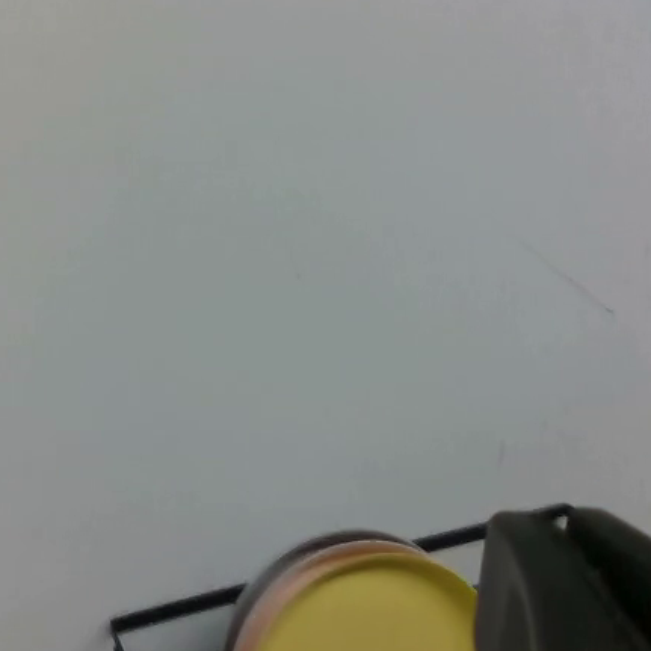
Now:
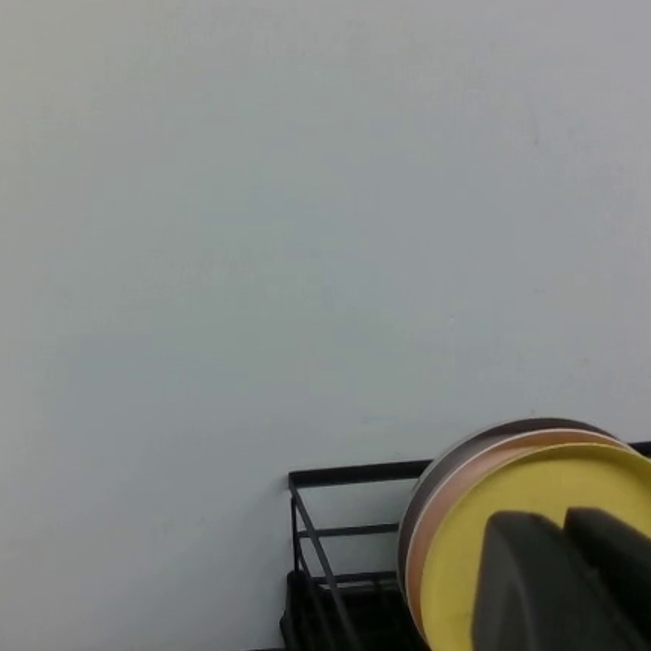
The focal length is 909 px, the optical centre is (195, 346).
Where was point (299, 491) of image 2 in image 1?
[121, 638]
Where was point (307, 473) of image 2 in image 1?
[127, 617]
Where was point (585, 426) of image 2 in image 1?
[383, 536]
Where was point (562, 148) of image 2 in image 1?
[325, 277]
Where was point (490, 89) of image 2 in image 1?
[253, 229]
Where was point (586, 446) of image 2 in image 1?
[386, 556]
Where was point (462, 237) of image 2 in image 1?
[248, 366]
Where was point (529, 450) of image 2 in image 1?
[330, 569]
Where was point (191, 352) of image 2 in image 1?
out of view
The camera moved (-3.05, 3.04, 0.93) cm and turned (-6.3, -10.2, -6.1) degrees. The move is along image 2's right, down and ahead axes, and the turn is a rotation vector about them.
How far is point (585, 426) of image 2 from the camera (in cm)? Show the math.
Same point in image 1: (383, 536)
Lens distortion: small
Corrected for the turn = (383, 536) rotated by (6.3, 10.2, 6.1) degrees = (537, 469)
Disparity in x = 537 - 585 = -48 px
Pixels from centre = 537 - 195 = 342 px
Depth = (focal length * move right - pixels from centre * move ahead) / disparity = (909 * (-3.05) - 342 * 0.93) / (-48) = (-2772.45 - 318.06) / (-48) = -3090.51 / (-48) = 64.4 cm
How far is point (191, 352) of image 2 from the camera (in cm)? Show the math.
Same point in image 1: out of view, so can't triangulate
Depth: about 69.6 cm
